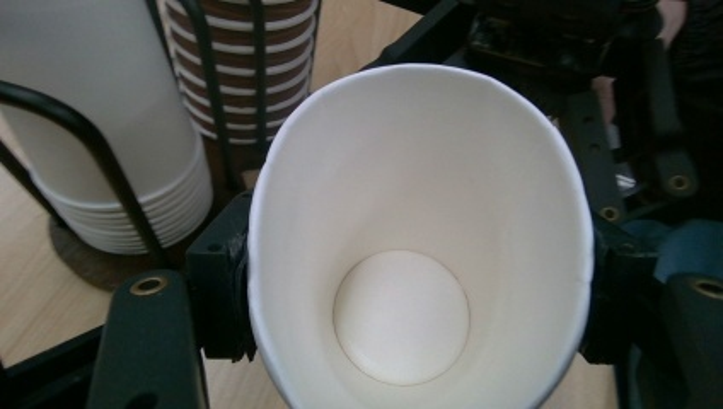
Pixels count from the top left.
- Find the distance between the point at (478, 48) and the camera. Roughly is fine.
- About 0.14 m.
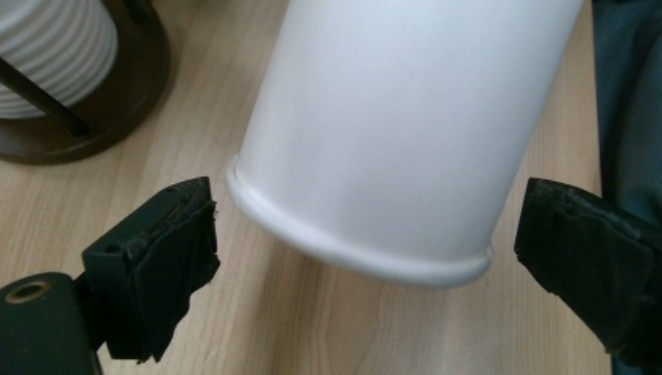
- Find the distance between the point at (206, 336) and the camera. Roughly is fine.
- About 0.14 m.
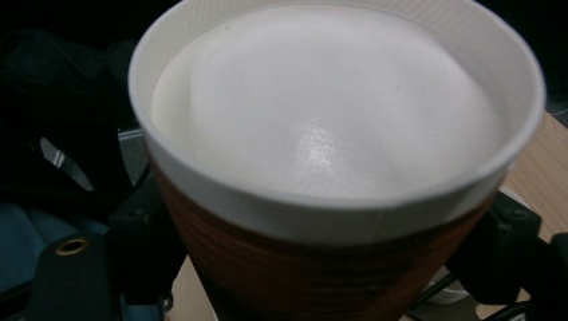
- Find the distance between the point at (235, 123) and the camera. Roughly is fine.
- About 0.07 m.
